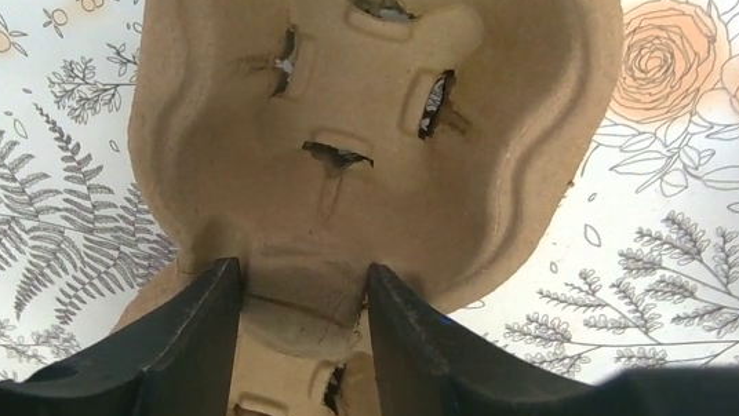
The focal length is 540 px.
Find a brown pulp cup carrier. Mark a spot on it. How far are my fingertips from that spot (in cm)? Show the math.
Where the fingertips would meet: pixel (302, 274), depth ≈ 14.9 cm
Brown pulp cup carrier: pixel (381, 53), depth ≈ 15.2 cm
Forward = object depth − fingertip depth = 15.2 − 14.9 = 0.3 cm
Right of the fingertips ≈ 2.2 cm
Down from the fingertips ≈ -6.2 cm
Distance = √(forward² + right² + down²) = √(0.3² + 2.2² + (-6.2)²) = 6.6 cm
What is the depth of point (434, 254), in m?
0.141
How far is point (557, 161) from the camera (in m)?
0.118
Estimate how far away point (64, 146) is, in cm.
21.5
